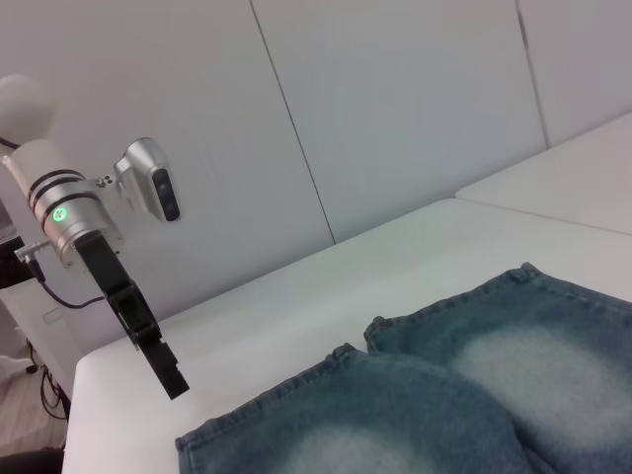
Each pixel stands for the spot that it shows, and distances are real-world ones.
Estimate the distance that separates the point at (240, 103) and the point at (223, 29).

Around 94 millimeters.

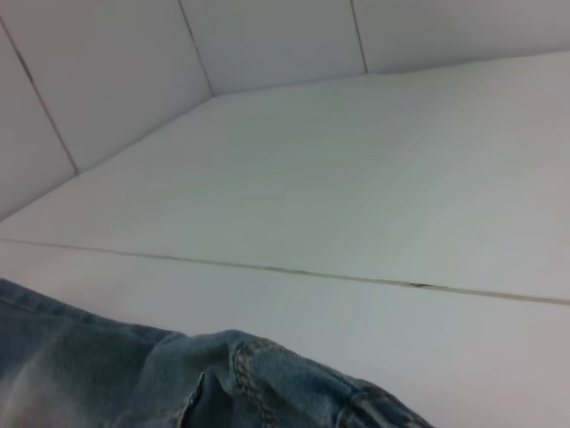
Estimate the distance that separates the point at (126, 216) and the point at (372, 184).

Around 329 millimeters.

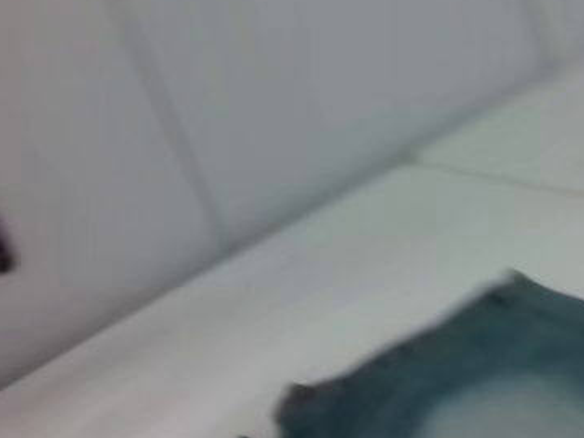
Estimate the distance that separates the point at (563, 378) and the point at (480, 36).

Around 522 millimeters.

